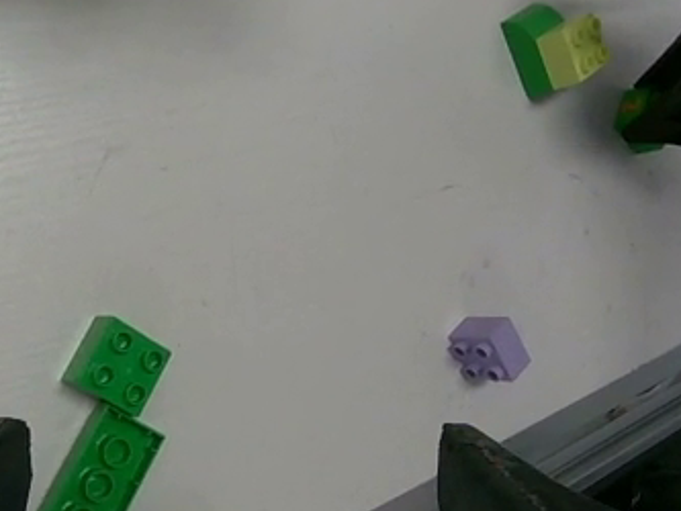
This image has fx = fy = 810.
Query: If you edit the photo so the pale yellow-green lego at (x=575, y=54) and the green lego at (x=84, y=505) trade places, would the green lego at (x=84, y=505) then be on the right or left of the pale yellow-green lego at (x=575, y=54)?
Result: Right
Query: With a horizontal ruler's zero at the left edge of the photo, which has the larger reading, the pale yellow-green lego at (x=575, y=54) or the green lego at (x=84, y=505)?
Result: The pale yellow-green lego
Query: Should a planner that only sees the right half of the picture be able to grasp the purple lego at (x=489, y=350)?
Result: Yes
